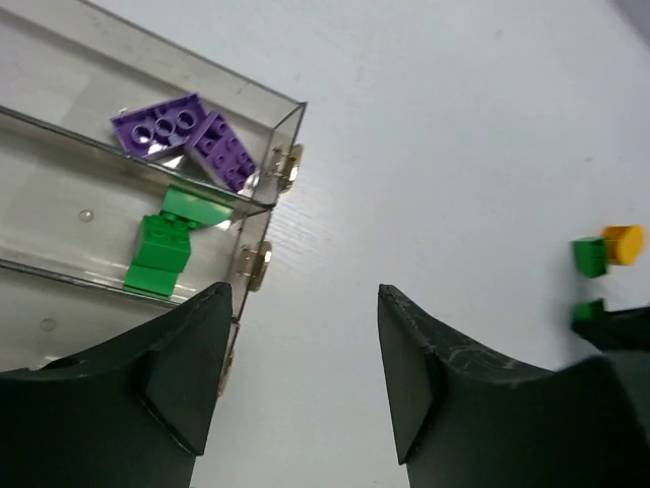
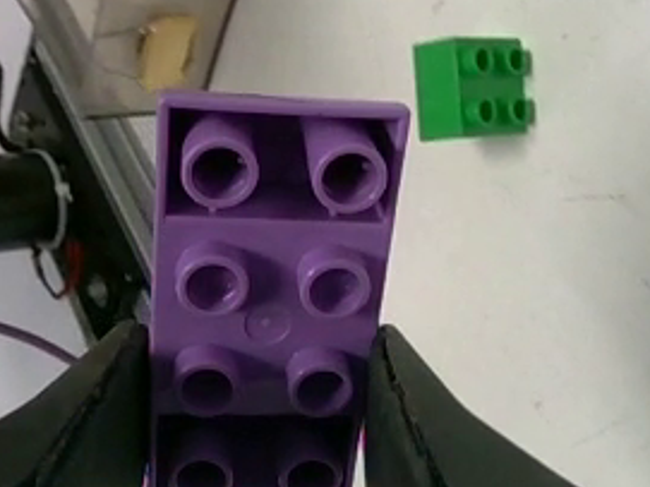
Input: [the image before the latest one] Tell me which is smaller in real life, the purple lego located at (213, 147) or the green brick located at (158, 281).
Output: The green brick.
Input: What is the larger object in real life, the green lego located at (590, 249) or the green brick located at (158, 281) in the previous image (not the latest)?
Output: The green lego.
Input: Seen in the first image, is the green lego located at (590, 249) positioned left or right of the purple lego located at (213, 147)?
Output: Right.
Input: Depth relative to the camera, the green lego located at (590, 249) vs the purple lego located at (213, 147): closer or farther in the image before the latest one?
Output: Farther.
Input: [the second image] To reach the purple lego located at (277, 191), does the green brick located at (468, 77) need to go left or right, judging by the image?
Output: Left.
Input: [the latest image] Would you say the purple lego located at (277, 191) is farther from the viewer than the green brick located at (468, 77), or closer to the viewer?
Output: Closer.
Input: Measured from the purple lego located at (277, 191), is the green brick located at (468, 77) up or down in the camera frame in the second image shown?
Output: Up.
